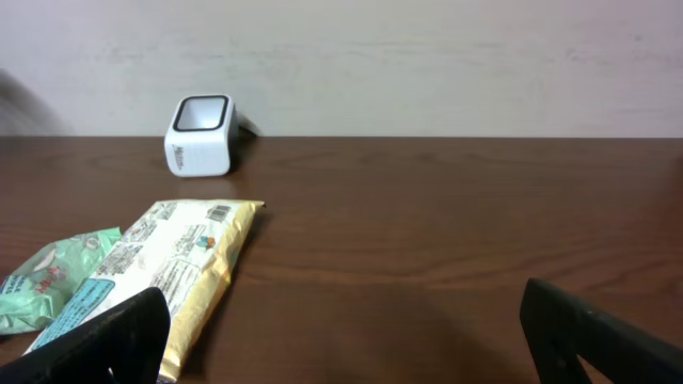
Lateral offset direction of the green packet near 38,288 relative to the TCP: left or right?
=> Left
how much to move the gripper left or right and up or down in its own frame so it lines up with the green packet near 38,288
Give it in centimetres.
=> 24 centimetres left, then 11 centimetres down
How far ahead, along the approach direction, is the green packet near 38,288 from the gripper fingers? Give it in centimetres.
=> 14 centimetres
